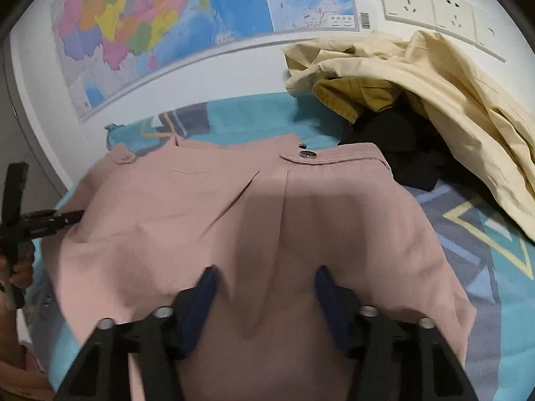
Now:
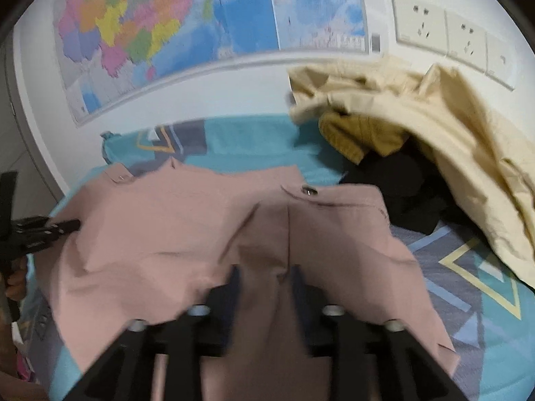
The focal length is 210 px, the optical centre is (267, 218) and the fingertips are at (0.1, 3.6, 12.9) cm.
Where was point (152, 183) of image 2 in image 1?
[154, 160]
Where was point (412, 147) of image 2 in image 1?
[404, 106]
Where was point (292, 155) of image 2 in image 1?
[292, 127]
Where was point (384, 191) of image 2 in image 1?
[381, 147]
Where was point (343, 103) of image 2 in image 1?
[334, 68]
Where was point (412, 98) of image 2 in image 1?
[399, 60]
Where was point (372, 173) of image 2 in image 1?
[367, 132]
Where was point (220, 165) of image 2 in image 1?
[221, 140]
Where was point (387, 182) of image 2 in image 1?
[382, 139]
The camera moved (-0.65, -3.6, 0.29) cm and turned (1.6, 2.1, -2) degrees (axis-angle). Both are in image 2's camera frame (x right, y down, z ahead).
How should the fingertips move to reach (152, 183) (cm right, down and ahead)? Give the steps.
Same point in image 1: (154, 160)
Lens distortion: too large to triangulate
Depth ≈ 23.4 cm
Right of the camera ≈ -14.5 cm
Down from the camera ≈ -4.4 cm
From the fingertips = (right, down, depth) - fingertips = (-14.5, -4.4, 23.4) - (0.1, 3.6, 12.9) = (-14.6, -8.0, 10.5) cm
Would the fingertips close on that exact spot? no
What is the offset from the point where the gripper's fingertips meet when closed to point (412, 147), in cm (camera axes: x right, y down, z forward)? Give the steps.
Same point in image 1: (404, 106)
Lens distortion: too large to triangulate
Depth ≈ 15.6 cm
Right of the camera ≈ 13.8 cm
Down from the camera ≈ -6.7 cm
From the fingertips = (right, down, depth) - fingertips = (13.8, -6.7, 15.6) - (0.1, 3.6, 12.9) = (13.7, -10.3, 2.7) cm
Would the fingertips close on that exact spot? no
